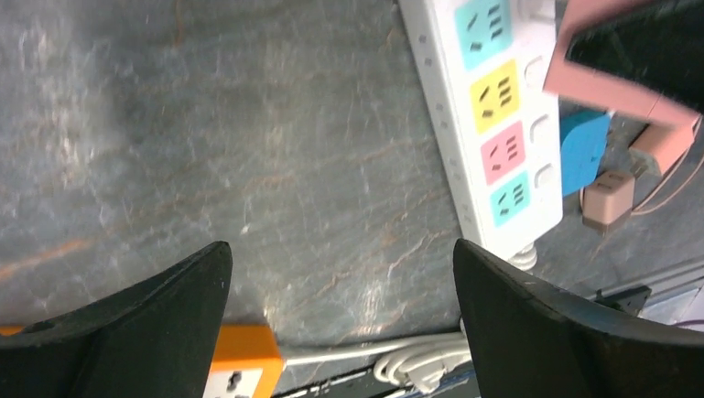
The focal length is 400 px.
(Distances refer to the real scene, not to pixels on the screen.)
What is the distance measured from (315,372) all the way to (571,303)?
0.905ft

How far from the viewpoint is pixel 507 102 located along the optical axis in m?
0.237

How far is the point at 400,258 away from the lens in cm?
30.5

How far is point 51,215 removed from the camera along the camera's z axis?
183mm

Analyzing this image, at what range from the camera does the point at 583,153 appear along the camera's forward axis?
31.9 centimetres

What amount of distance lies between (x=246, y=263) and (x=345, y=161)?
8.8 cm

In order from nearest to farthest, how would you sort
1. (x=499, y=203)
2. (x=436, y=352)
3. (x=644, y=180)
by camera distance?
(x=499, y=203) → (x=436, y=352) → (x=644, y=180)

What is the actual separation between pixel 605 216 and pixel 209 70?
13.91 inches

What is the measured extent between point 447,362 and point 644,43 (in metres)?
0.306

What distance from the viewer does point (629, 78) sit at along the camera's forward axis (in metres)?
0.148

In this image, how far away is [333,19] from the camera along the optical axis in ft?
0.655

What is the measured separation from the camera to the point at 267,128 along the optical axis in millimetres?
211

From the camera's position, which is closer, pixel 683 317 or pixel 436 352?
pixel 436 352

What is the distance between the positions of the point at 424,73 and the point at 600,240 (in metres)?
0.338

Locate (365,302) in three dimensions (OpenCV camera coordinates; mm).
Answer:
(11, 81, 310)

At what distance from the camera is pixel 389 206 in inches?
10.81

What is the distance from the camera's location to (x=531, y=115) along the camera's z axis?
0.252m

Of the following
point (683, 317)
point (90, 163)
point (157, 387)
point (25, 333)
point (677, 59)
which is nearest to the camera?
point (25, 333)

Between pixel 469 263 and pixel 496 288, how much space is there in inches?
0.94

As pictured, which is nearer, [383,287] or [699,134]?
[383,287]

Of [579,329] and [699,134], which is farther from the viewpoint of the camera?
[699,134]

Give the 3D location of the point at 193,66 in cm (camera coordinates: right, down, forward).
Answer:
(-7.3, -6.1, 18.1)

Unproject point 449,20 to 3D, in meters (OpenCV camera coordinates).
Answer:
(0.048, -0.088, 0.195)
